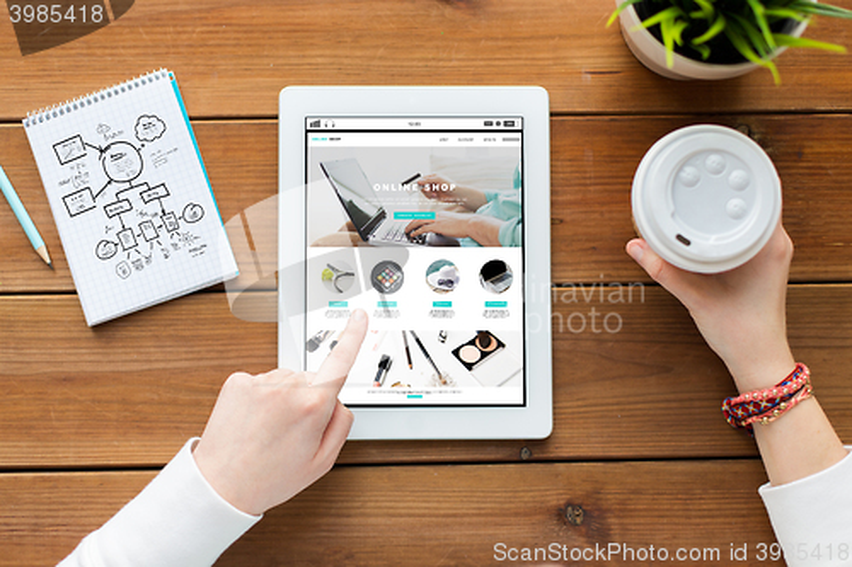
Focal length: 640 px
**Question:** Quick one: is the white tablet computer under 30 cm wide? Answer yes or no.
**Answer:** Yes

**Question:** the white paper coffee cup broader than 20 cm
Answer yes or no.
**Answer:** No

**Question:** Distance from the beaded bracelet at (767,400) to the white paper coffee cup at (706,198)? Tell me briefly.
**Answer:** Somewhere around 14.2 cm.

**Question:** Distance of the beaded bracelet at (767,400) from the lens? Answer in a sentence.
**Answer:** I'd say 41.9 cm.

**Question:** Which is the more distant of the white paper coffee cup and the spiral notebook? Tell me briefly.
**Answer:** Probably the spiral notebook.

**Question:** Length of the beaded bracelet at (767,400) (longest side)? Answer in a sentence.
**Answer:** I'd guess 6.1 cm.

